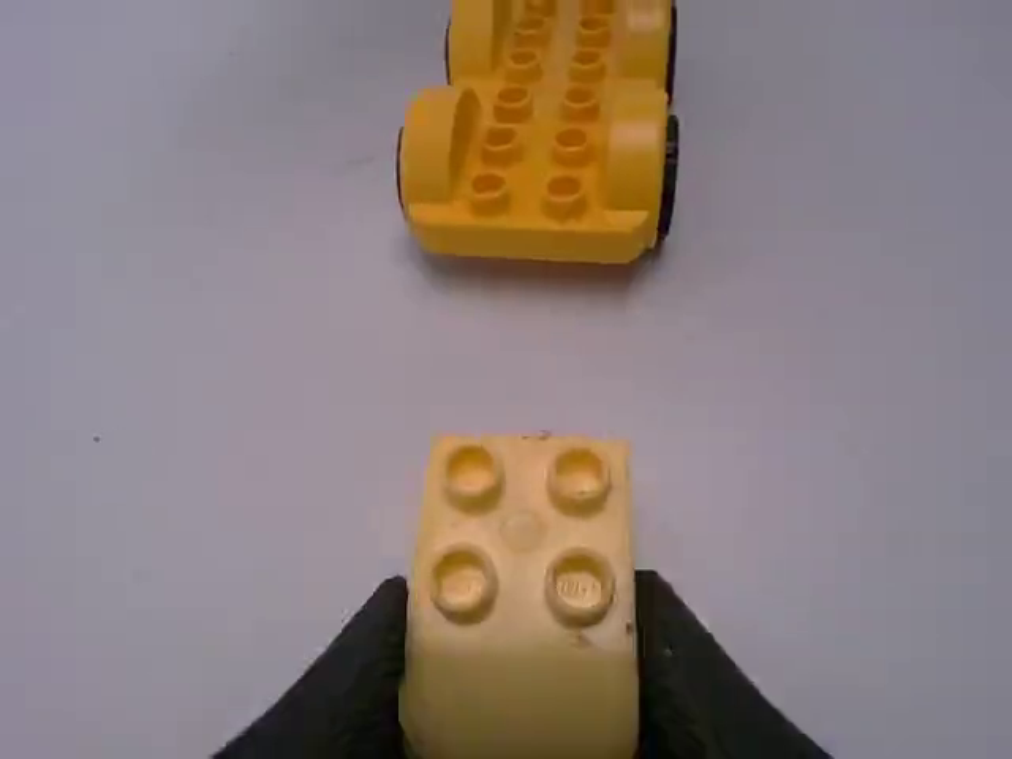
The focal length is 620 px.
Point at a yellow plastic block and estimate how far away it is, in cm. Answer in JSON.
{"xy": [522, 607], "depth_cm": 8.4}
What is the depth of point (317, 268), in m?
0.153
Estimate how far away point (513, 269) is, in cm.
14.7
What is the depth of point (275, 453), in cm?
12.5
